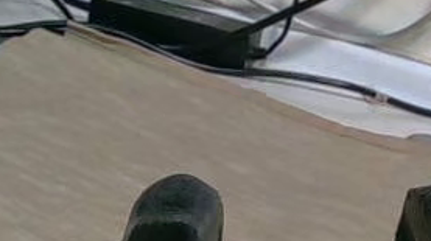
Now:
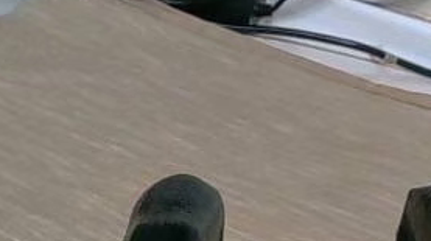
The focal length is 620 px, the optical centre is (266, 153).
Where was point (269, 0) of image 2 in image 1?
[264, 44]
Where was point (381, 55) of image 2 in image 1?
[372, 94]
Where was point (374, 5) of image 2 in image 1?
[364, 46]
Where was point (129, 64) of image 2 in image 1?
[131, 111]
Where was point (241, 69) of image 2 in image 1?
[238, 112]
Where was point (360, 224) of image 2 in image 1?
out of view
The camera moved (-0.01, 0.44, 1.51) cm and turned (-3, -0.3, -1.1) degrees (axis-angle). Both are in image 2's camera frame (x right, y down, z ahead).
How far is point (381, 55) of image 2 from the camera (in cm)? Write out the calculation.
Same point in image 1: (372, 94)
Lens distortion: small
With the camera's turn undone = (372, 94) rotated by (3, 0.3, 1.1) degrees = (377, 63)
Shift in y = 63 − 55 = 8 px, too small to triangulate
Depth ≈ 47.0 cm
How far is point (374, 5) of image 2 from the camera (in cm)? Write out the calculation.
Same point in image 1: (364, 46)
Lens distortion: small
With the camera's turn undone = (364, 46) rotated by (3, 0.3, 1.1) degrees = (371, 14)
Shift in y = 14 − 5 = 9 px, too small to triangulate
Depth ≈ 49.5 cm
